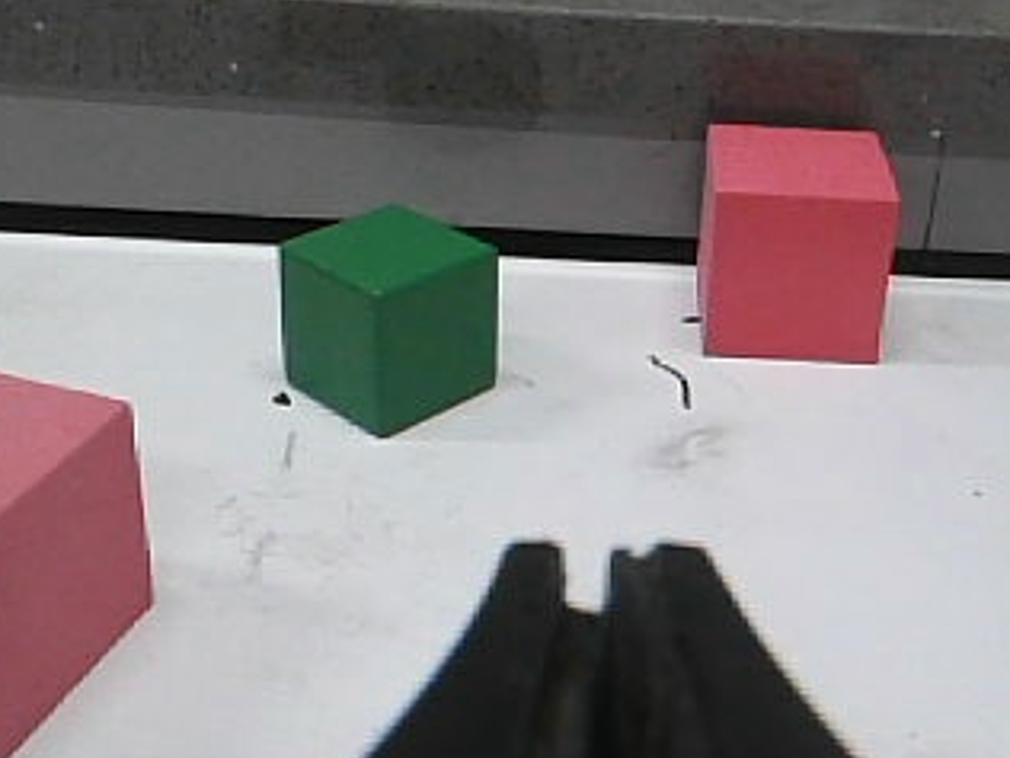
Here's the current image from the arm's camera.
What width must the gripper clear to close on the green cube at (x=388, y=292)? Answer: 6.4 cm
